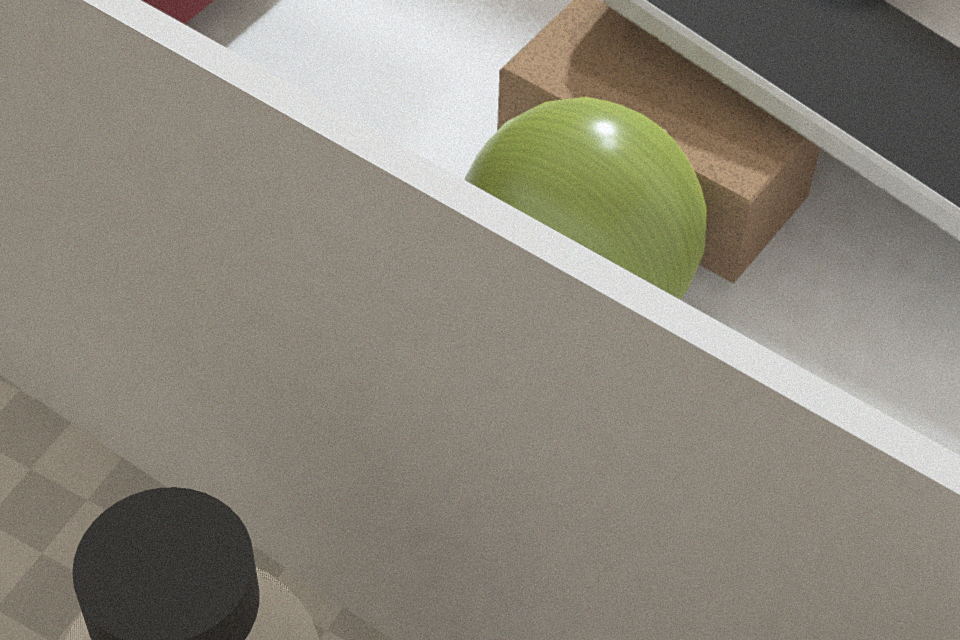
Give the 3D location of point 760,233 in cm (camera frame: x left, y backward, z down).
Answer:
(-7.7, -49.9, -2.4)

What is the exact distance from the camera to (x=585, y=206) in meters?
0.437

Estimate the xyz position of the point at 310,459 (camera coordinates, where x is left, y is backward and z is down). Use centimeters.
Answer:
(3.7, -39.8, 3.1)

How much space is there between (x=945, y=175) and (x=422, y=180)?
0.722ft

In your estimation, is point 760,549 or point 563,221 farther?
point 563,221

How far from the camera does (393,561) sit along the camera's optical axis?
0.407 m

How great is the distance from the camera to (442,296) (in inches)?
12.51

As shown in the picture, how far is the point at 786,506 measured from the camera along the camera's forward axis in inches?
11.63

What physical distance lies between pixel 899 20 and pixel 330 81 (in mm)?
169

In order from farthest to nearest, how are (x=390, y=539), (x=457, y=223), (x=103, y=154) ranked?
(x=390, y=539) → (x=103, y=154) → (x=457, y=223)

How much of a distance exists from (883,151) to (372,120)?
0.499 ft

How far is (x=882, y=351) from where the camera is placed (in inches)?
19.29

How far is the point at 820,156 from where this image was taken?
1.749 ft

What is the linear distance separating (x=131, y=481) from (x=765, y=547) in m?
0.208

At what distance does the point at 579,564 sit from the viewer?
35.3 centimetres

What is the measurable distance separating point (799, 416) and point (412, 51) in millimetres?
304

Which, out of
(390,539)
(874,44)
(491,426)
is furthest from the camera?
(874,44)

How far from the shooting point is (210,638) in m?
0.297

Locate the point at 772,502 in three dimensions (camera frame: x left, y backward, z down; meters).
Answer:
(-0.048, -0.297, 0.030)

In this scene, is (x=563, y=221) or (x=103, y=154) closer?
(x=103, y=154)

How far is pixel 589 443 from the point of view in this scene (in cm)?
32.0

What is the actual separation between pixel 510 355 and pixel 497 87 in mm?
243

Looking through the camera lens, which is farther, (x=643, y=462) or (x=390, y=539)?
(x=390, y=539)
